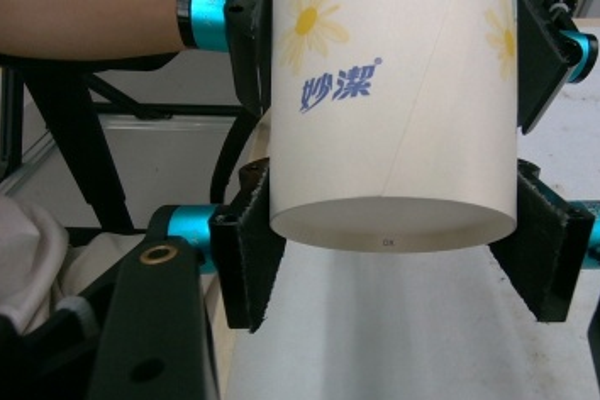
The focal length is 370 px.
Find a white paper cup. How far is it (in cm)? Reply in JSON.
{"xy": [394, 105], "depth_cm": 6.9}
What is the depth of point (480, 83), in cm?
7.3
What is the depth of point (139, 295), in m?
0.06
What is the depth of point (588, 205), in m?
0.08
